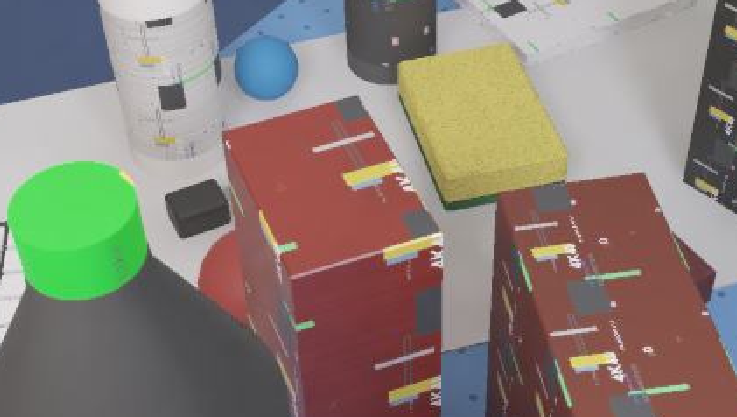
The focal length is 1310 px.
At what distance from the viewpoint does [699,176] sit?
28.92 inches

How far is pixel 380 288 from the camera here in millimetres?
494

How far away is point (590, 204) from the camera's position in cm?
51.7

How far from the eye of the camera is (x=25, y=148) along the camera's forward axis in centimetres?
79.1

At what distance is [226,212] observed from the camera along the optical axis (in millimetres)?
725

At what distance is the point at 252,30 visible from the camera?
87.2 cm

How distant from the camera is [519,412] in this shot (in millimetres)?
537

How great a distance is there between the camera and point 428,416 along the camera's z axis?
559 millimetres

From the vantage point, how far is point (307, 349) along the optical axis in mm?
501
